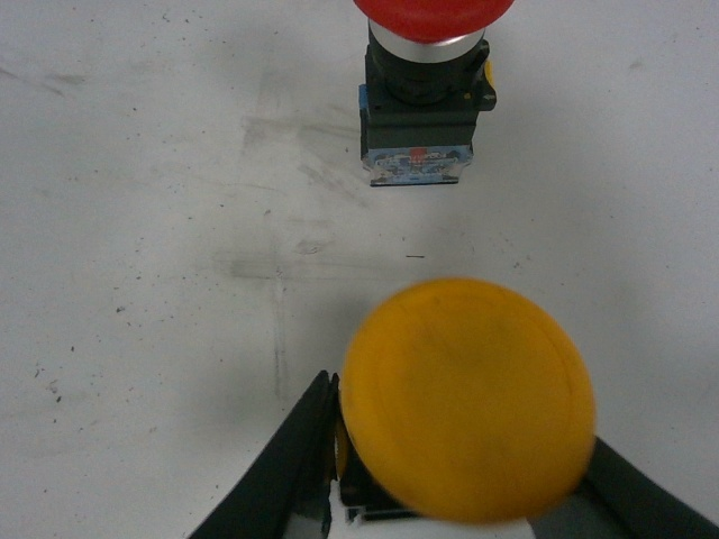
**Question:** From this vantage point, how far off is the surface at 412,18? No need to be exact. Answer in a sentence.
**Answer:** The estimated depth of the surface at 412,18 from the camera is 92 millimeters.

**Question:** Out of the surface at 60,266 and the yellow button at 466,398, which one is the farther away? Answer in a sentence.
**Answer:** Of the pair the surface at 60,266 and the yellow button at 466,398, the one farther out is the surface at 60,266.

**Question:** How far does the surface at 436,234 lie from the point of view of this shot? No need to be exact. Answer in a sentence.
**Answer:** In camera coordinates, the surface at 436,234 has a depth of 156 millimeters.

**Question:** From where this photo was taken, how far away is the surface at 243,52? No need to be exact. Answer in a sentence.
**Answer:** The distance between the lens and the surface at 243,52 is 183 millimeters.

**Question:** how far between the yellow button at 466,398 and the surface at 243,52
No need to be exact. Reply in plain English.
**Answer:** Straight-line distance, the yellow button at 466,398 to the surface at 243,52: 172 millimeters.

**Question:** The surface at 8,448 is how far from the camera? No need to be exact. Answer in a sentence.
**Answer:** From where the picture was taken, the surface at 8,448 is about 140 millimeters away.

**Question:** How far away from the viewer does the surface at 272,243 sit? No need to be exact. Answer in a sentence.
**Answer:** In this image, the depth of the surface at 272,243 is roughly 157 millimeters.

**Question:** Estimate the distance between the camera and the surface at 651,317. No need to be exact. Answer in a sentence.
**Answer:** The surface at 651,317 is at a depth of 145 millimeters.

